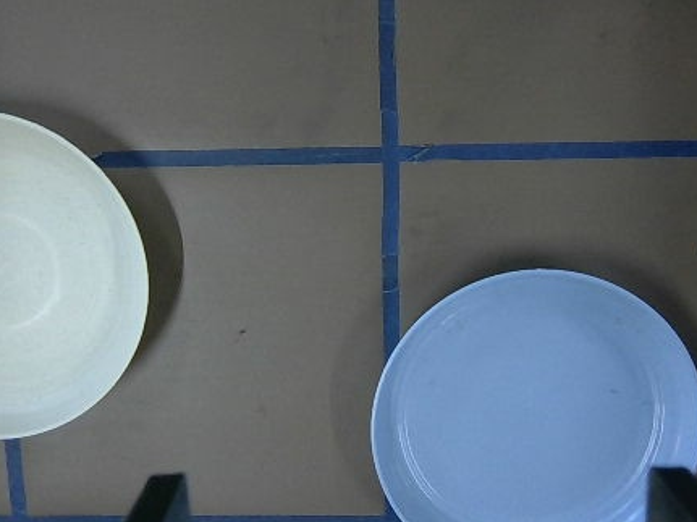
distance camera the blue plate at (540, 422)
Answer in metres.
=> Approximately 0.481 m.
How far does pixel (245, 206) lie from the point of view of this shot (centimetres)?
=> Approximately 46.3 cm.
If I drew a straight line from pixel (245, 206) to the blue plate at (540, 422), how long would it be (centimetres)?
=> Approximately 23.1 cm.
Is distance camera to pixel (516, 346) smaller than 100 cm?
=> Yes.
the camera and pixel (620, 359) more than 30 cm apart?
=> Yes.
